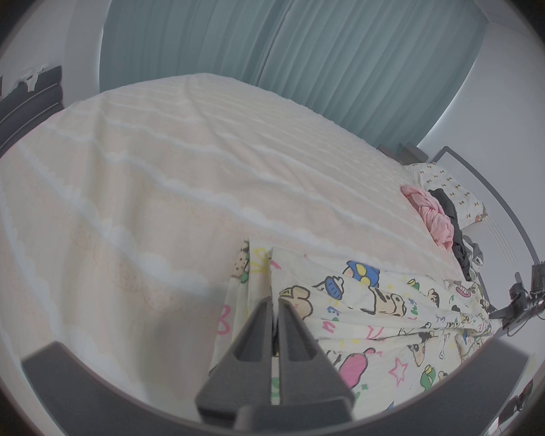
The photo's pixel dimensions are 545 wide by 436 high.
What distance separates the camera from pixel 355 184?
31.8 cm

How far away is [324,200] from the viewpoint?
0.217 metres

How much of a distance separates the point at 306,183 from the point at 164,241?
0.193 metres

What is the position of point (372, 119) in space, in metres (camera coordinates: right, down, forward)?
(0.880, -0.870, 1.106)

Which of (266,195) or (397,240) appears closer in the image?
(266,195)

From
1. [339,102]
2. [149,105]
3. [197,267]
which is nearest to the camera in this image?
[197,267]

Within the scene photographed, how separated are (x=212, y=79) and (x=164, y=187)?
0.867 metres

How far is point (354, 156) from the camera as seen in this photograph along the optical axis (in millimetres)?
503

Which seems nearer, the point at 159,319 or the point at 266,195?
the point at 159,319

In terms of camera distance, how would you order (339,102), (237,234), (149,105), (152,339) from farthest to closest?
(339,102) > (149,105) > (237,234) > (152,339)

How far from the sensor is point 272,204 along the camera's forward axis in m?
0.170

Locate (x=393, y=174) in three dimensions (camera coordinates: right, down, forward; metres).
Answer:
(0.595, -0.215, 0.646)

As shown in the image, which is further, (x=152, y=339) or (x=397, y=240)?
(x=397, y=240)

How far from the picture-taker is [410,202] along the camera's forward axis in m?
0.464

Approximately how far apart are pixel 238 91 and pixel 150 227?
73.2cm

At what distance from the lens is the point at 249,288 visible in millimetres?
106

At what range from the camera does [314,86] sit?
3.195 ft

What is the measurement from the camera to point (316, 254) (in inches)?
5.79

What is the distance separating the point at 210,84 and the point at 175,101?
0.394 meters

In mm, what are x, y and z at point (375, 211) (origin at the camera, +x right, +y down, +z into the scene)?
(201, -13, 276)

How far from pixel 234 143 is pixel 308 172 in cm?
13.0

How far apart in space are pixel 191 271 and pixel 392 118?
1.838 metres

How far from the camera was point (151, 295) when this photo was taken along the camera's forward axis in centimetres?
8.0
